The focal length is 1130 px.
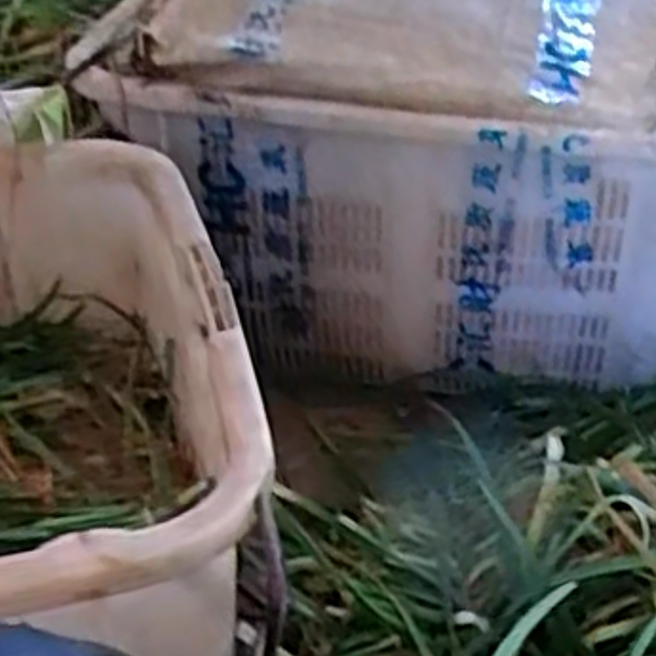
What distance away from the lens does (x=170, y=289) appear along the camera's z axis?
3.221 ft

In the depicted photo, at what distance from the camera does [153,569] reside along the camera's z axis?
60.5 centimetres

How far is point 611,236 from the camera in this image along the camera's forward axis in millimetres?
1012

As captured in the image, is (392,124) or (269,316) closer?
(392,124)

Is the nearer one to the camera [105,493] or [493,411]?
[105,493]

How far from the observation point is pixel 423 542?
2.979 ft

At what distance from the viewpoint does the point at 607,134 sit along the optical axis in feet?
3.105

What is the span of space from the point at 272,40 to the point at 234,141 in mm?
98

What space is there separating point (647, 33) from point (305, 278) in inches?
16.24

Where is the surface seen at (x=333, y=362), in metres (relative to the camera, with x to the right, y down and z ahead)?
(0.007, 0.036, 1.196)

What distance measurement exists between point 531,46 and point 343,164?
0.199m

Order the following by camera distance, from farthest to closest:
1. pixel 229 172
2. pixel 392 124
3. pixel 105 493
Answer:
pixel 229 172
pixel 392 124
pixel 105 493

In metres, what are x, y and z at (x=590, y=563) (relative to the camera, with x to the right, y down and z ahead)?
(0.178, 0.161, 0.760)

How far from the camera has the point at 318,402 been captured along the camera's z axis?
120.4 centimetres

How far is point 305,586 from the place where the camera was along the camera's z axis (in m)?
0.876

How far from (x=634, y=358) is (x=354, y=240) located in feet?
0.986

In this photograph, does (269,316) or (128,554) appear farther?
(269,316)

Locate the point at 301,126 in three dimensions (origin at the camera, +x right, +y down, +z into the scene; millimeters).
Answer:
(-23, -178, 1004)

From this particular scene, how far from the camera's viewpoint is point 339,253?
3.621 feet

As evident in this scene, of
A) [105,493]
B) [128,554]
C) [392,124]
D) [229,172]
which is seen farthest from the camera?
[229,172]

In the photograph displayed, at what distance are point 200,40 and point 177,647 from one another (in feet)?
1.882

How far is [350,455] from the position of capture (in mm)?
1171

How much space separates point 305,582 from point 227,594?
0.203m
